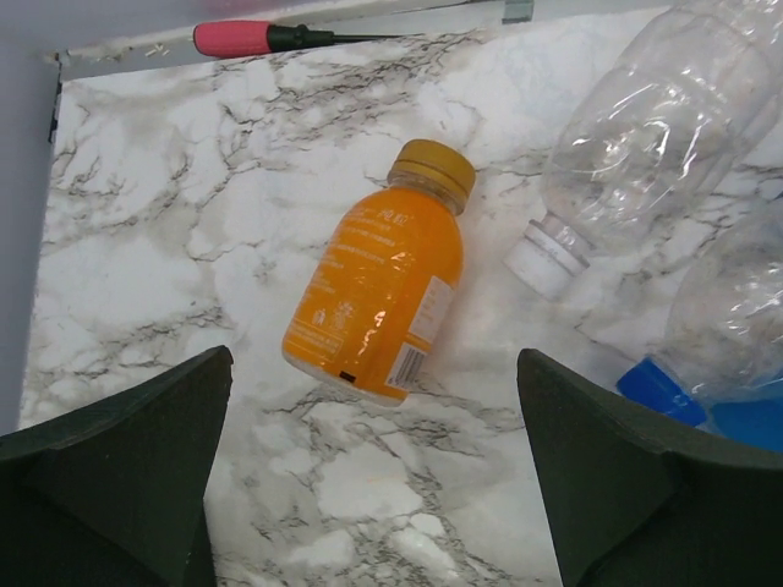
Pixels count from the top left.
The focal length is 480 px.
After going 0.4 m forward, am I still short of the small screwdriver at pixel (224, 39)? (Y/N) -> N
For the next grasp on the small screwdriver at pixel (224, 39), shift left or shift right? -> Left
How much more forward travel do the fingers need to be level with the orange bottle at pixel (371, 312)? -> About 4.1 cm
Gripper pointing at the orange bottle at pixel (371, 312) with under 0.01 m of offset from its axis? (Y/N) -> N
